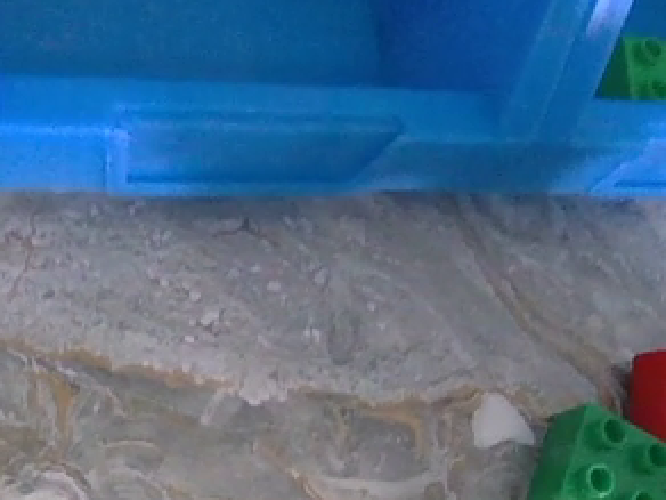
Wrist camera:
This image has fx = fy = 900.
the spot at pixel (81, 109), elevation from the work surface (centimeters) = 5.6
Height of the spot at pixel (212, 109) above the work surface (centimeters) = 5.6
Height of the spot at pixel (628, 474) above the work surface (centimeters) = 2.0
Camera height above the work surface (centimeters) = 24.3
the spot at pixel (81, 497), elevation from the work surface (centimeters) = 0.0
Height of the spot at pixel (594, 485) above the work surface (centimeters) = 1.9
